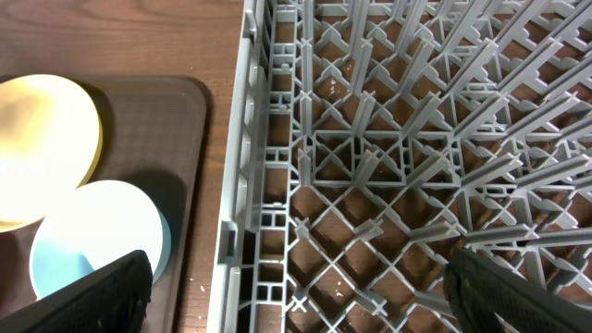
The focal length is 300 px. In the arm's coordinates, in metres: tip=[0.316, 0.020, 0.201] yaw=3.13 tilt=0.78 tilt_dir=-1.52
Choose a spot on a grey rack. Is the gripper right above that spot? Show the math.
Grey rack: pixel (410, 138)
Going straight down, the gripper lands at: (307, 275)
Error right in the image ≈ 0.108 m
Error up in the image ≈ 0.134 m
Image right, in the arm's axes = (cos(yaw), sin(yaw)) = (cos(3.13), sin(3.13)) = (-1.000, 0.012)
Image up, in the arm's axes = (-sin(yaw), cos(yaw)) = (-0.012, -1.000)
Move = error right × image right + error up × image up = 0.108 × (-1.000, 0.012) + 0.134 × (-0.012, -1.000) = (-0.110, -0.133) m
Target = tip + move = (0.316, 0.020) + (-0.110, -0.133) = (0.206, -0.113) m
Length of the move = √((-0.110)² + (-0.133)²) = 0.173 m
Lined up (within 0.02 m)? 0.173 ≥ 0.02, so no
